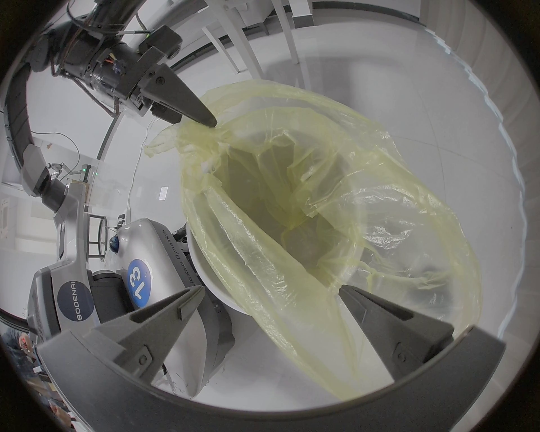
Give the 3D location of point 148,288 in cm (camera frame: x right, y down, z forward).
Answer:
(-25.9, 15.3, 23.4)

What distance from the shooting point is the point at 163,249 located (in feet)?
0.861

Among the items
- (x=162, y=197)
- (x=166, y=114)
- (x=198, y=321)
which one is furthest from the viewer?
(x=162, y=197)

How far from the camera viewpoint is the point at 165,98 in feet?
0.279

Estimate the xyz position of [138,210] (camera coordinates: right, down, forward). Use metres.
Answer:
(-0.784, -0.039, 0.686)

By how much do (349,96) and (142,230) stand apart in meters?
0.729

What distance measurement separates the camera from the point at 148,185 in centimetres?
67.2

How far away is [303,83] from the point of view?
436 millimetres

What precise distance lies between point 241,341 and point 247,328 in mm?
66

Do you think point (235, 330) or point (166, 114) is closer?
point (166, 114)

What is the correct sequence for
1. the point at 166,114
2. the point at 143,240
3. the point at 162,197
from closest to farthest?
the point at 166,114 → the point at 143,240 → the point at 162,197

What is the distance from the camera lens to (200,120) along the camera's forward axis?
11.6cm

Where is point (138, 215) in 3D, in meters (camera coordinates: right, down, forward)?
(-0.777, -0.007, 0.680)

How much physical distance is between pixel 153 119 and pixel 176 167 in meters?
0.750

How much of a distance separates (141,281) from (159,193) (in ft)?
1.738

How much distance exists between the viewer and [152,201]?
24.96 inches

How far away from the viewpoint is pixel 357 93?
0.361m

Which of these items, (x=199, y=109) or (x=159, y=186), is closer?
(x=199, y=109)

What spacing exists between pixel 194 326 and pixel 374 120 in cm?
70.0

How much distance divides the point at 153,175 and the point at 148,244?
635 mm

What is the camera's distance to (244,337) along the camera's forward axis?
382mm

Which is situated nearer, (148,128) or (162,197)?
(162,197)

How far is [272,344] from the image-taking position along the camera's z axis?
1.156 ft
